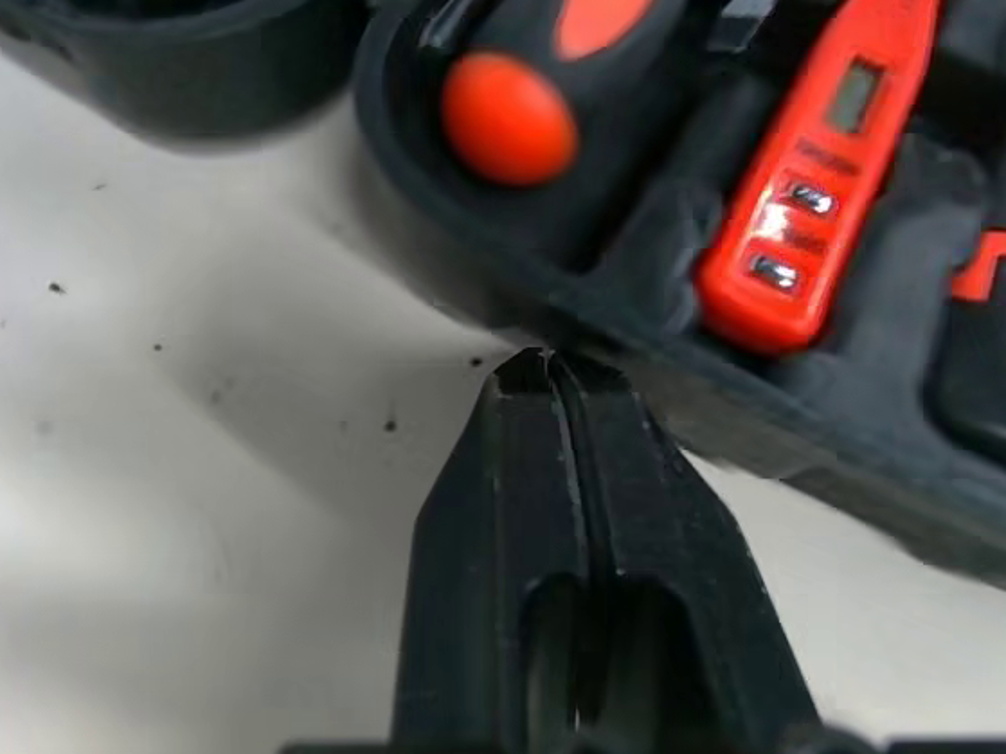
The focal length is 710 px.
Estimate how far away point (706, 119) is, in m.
0.11
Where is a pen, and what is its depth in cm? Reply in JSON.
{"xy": [816, 157], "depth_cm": 9.9}
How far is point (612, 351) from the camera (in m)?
0.09
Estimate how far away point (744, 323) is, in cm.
9.1
